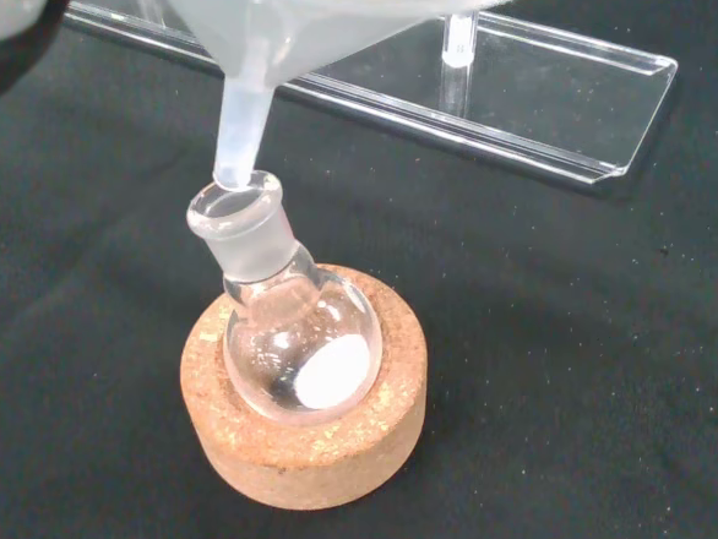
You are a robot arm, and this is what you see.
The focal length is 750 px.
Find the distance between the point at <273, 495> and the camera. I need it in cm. 22.9cm
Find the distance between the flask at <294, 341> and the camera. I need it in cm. 22.4cm
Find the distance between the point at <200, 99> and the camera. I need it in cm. 37.8cm
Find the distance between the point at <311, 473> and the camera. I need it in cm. 21.7cm
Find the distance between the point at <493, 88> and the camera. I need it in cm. 37.1cm
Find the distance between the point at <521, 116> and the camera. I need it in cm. 35.6cm
